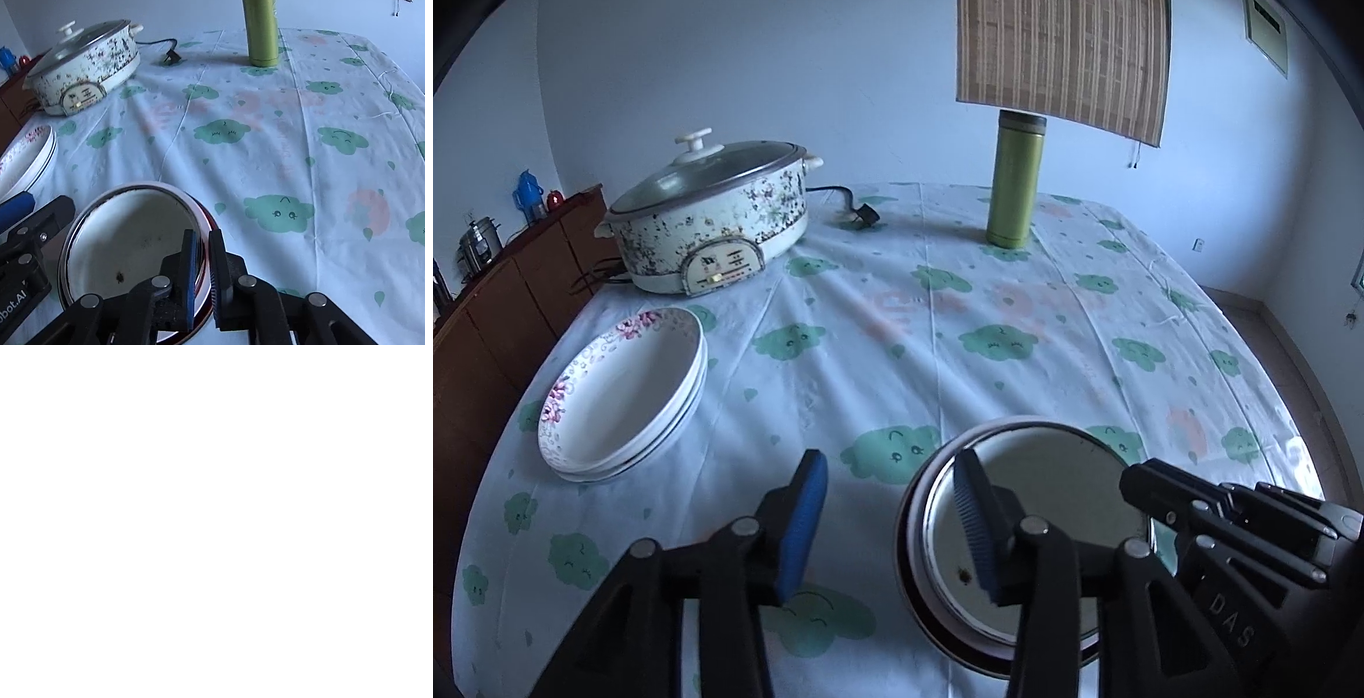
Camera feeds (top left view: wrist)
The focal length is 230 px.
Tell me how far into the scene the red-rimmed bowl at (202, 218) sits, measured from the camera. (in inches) 5.1
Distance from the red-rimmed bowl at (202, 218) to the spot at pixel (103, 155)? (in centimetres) 23.4
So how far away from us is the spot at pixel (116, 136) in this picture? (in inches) 12.8
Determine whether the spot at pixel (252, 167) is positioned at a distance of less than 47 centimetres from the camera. yes
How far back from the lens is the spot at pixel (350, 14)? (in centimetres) 116.4
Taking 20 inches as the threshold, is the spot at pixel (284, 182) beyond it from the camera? no
